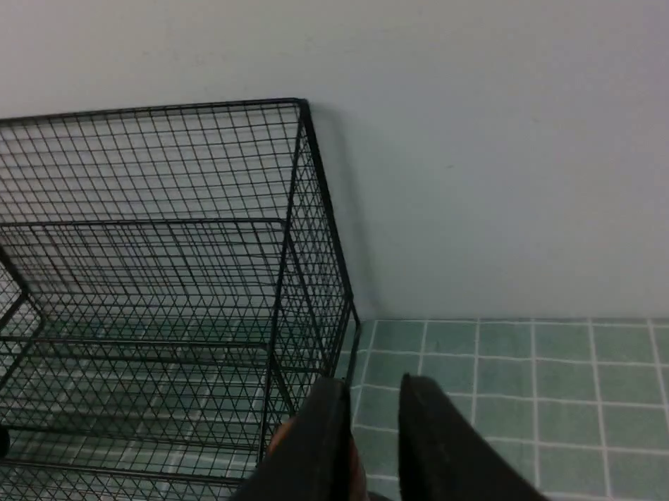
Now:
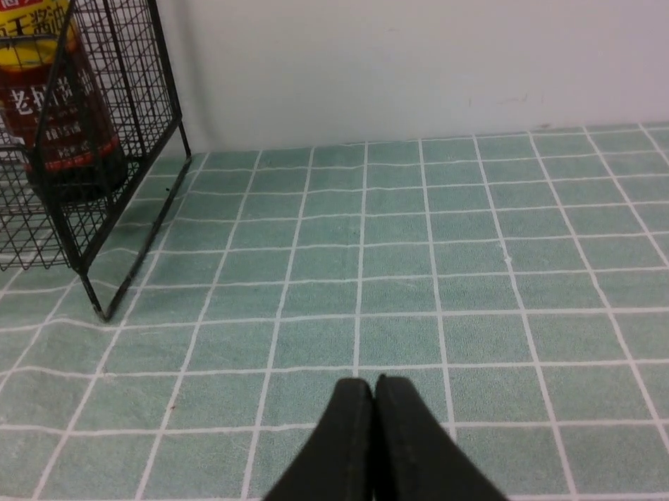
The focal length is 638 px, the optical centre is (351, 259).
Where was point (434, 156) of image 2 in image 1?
[607, 351]
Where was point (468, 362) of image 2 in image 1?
out of view
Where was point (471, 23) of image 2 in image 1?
[654, 236]
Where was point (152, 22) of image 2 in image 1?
[331, 240]
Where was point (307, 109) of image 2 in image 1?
[474, 294]
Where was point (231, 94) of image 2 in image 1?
[400, 282]
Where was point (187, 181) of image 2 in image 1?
[358, 364]
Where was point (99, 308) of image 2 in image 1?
out of view
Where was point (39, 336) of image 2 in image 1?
out of view
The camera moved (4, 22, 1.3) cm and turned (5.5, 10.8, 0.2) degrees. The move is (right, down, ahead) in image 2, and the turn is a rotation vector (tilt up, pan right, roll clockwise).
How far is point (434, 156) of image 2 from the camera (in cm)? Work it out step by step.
In image 1: (607, 351)
Lens distortion: small
Without the rotation = (607, 351) rotated by (-5.5, -10.8, -0.2) degrees = (479, 407)
Disparity in y = 407 - 156 = 251 px
Pixels from centre = 407 - 259 = 148 px
Depth = (focal length * move down - pixels from centre * move ahead) / disparity = (638 * 22 - 148 * 1.3) / 251 = (14036 - 192.4) / 251 = 13843.6 / 251 = 55.2 cm
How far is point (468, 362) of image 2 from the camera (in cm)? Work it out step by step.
In image 1: out of view, so can't triangulate
Estimated depth ~ 34.7 cm
